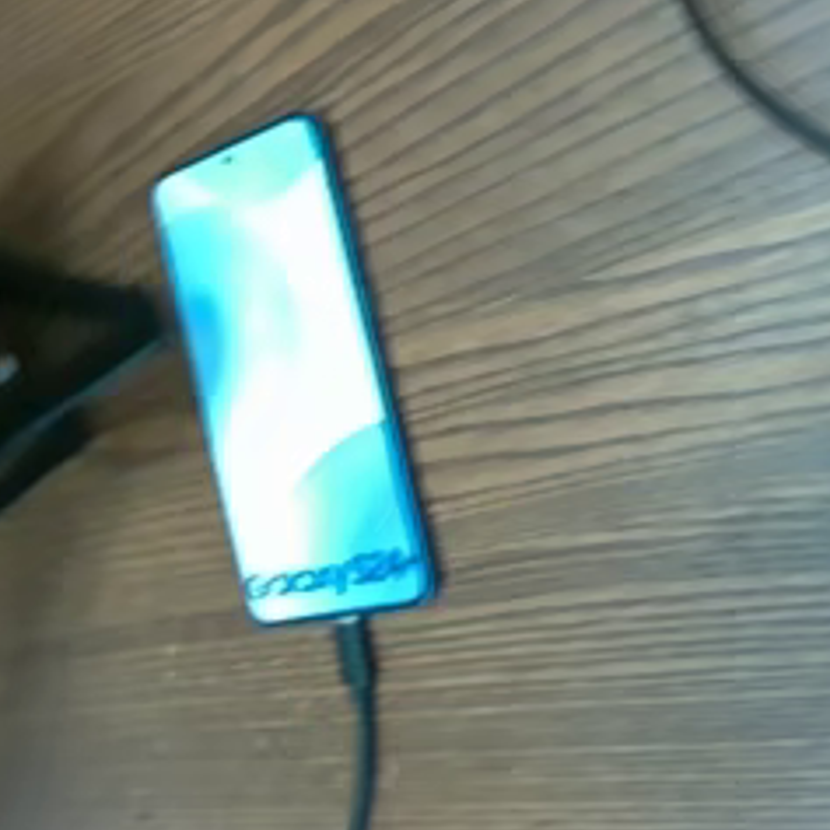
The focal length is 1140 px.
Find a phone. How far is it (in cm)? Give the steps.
Location: (253, 229)
Edges: (234, 145), (348, 615)
Size in pixels = √((348 - 234)² + (615 - 145)²) = 484 px
Real size ≈ 15.8 cm
Distance = focal length · real size / size in pixels = 1140 · 15.8 / 484 = 37.2 cm
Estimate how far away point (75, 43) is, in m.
0.426
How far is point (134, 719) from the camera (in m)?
0.435
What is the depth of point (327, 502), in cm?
36.7
